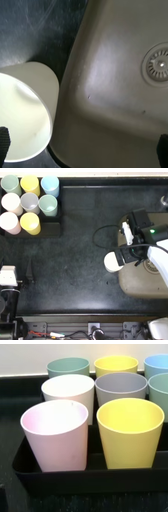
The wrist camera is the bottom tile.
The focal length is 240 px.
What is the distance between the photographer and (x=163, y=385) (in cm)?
39.3

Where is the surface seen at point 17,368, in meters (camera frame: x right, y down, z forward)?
(-0.140, -0.128, 0.526)

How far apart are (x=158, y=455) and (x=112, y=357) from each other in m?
0.244

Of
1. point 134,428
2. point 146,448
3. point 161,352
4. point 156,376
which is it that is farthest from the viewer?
point 161,352

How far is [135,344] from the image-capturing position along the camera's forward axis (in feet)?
1.565

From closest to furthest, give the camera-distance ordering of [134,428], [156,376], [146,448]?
[146,448] → [134,428] → [156,376]

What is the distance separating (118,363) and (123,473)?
29.2 centimetres

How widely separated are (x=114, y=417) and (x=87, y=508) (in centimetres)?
11.4

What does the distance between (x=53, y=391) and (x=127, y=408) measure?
14.0cm

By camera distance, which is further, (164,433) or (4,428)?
(4,428)

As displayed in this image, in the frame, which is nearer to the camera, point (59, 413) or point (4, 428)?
point (59, 413)

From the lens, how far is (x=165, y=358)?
44.8 centimetres

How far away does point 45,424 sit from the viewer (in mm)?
307

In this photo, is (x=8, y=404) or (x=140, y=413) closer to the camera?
(x=140, y=413)

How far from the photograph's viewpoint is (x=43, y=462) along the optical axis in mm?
284

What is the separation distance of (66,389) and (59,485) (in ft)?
0.571

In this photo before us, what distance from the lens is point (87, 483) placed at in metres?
0.276

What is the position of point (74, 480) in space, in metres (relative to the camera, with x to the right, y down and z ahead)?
(-0.010, 0.059, 0.273)

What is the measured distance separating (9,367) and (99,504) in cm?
37.4

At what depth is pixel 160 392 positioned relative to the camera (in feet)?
1.105

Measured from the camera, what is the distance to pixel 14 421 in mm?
458

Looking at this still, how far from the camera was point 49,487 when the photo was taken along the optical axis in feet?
0.935

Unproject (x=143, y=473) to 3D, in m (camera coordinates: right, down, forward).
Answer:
(0.066, 0.051, 0.259)
